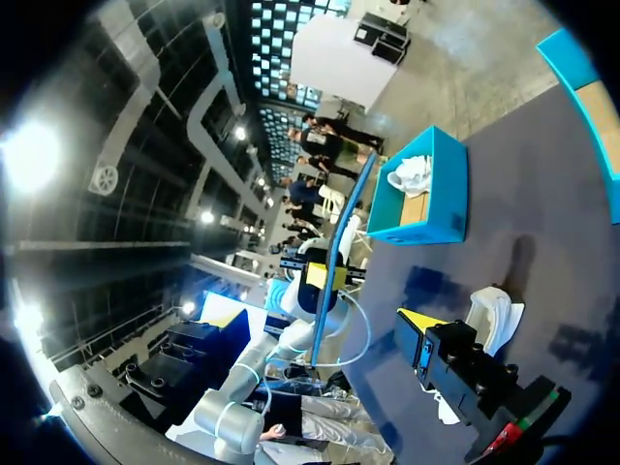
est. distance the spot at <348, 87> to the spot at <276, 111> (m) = 2.75
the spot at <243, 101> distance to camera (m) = 5.37
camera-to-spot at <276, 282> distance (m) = 3.25
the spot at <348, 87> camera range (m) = 4.60
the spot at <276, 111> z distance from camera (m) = 6.04
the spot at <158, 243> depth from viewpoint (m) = 4.02
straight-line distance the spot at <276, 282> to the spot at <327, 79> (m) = 5.40
